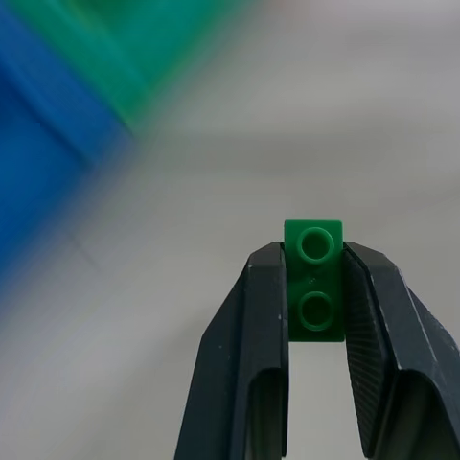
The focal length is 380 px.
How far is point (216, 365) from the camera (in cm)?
6.1
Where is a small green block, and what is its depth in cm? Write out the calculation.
Pixel: (314, 281)
Opposite edges: (313, 220), (315, 342)
Apparent size = √((315 - 313)² + (342 - 220)²) = 122 px
True size ≈ 2.9 cm
Depth = focal length · true size / apparent size = 380 · 2.9 / 122 = 9.0 cm
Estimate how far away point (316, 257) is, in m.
0.09
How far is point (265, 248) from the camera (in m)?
0.09
